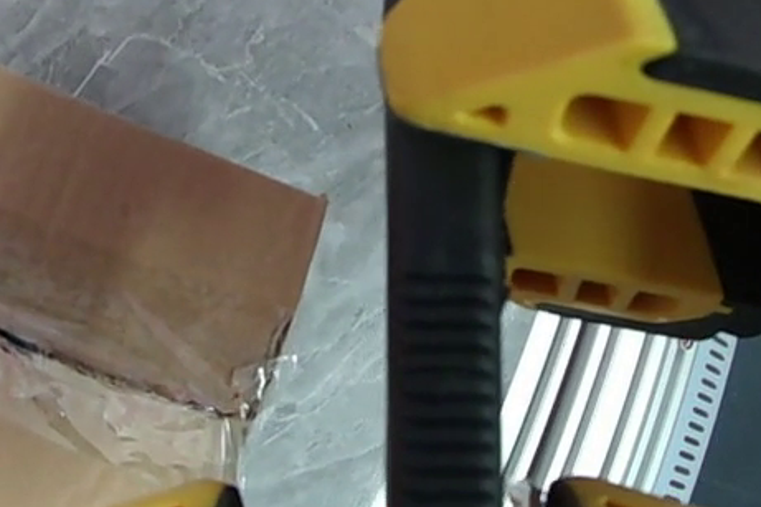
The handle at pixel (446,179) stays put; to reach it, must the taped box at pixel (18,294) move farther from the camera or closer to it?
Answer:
Closer
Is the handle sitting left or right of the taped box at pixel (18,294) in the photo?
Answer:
Right
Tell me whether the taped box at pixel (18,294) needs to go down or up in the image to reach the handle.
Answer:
Up
